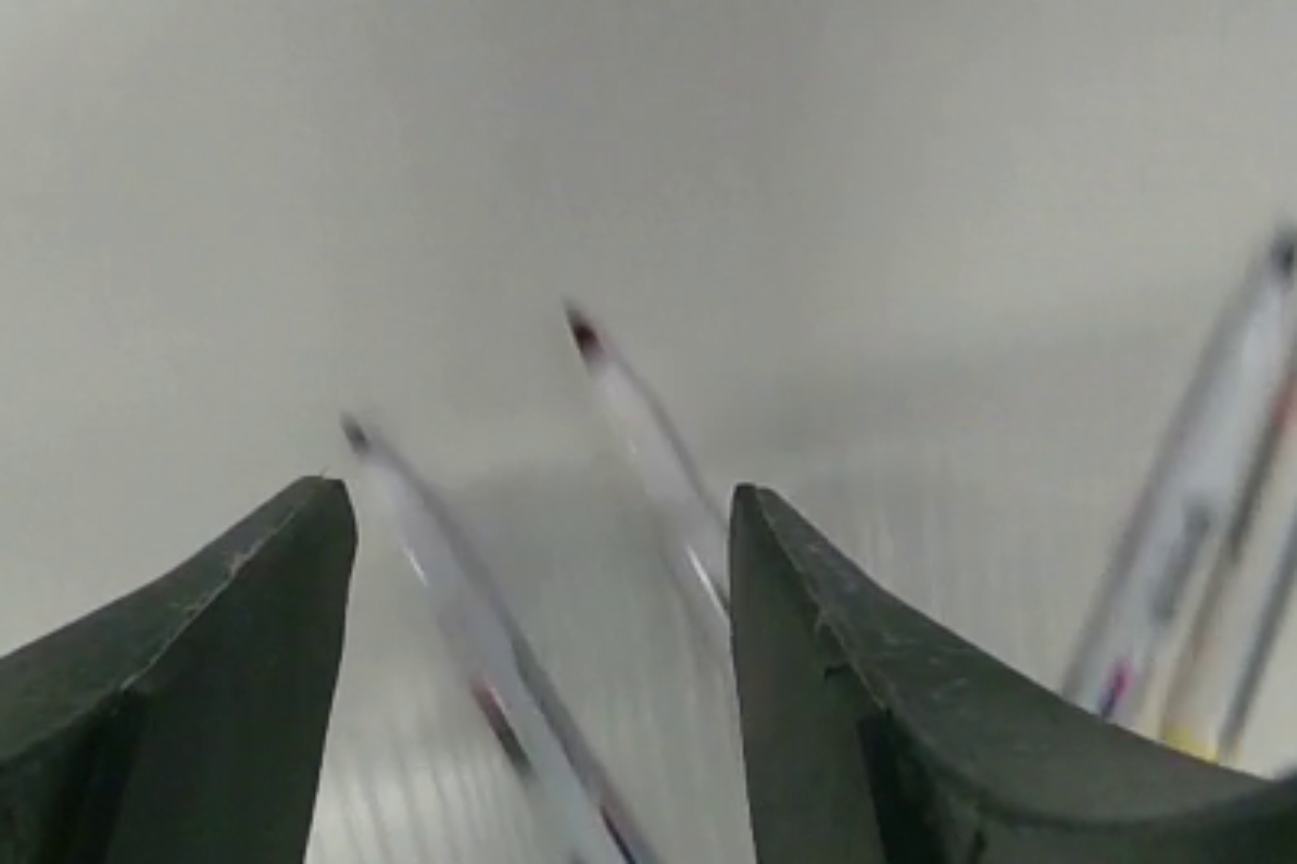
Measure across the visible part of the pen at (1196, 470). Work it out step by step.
Actual size ≈ 1.5 cm
Endpoints: (1156, 453), (1243, 491)
Size in the image = sqrt((1243 - 1156)^2 + (491 - 453)^2) = 95 px
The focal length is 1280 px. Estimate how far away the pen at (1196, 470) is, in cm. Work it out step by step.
Distance = focal length * actual size / size in the image = 1280 * 1.5 / 95 = 20.2 cm
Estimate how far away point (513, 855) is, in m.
0.20
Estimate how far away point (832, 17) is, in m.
0.18
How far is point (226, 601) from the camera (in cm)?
10.3
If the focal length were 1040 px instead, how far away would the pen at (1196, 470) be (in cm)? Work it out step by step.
Distance = focal length * actual size / size in the image = 1040 * 1.5 / 95 = 16.4 cm
